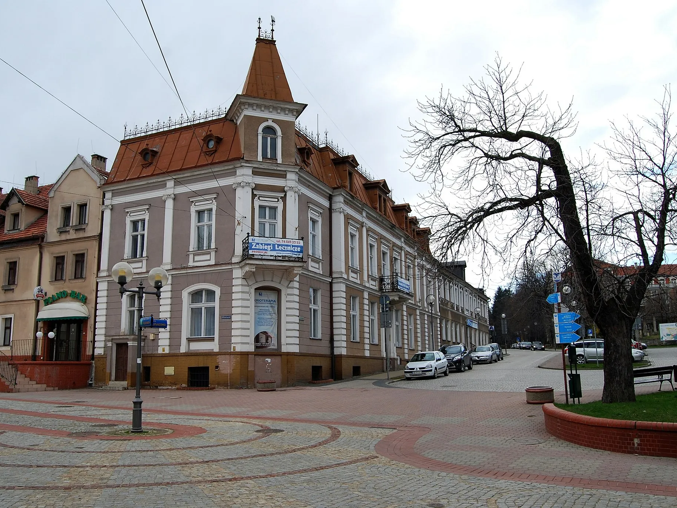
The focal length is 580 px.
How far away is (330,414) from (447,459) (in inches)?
276

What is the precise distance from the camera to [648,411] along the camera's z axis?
1172 centimetres

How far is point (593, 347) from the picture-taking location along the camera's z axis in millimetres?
38024

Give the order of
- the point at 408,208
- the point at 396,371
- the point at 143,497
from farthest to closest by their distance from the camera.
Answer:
the point at 408,208
the point at 396,371
the point at 143,497

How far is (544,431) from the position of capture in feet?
42.3

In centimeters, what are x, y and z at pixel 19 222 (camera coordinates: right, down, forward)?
(-1982, -195, 3539)

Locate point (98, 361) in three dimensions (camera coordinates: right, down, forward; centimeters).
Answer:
(-1232, 551, 2935)

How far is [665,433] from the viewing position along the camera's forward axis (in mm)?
9903

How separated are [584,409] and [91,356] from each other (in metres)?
25.4

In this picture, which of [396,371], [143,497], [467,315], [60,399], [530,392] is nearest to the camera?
[143,497]

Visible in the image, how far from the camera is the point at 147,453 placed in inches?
398

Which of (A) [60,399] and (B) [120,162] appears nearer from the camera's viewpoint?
(A) [60,399]

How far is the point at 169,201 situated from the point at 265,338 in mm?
8574

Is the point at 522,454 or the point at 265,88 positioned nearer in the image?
the point at 522,454

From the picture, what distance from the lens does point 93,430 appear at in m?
13.2

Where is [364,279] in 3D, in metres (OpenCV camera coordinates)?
(1.57, 1.53, 35.20)

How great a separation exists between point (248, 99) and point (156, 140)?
7.12m

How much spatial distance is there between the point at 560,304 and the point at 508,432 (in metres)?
4.05

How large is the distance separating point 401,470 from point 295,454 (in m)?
2.18

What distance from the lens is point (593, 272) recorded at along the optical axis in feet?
42.2

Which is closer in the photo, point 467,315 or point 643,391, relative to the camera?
point 643,391

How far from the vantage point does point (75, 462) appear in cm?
929

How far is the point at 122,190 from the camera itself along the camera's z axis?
30.5 m
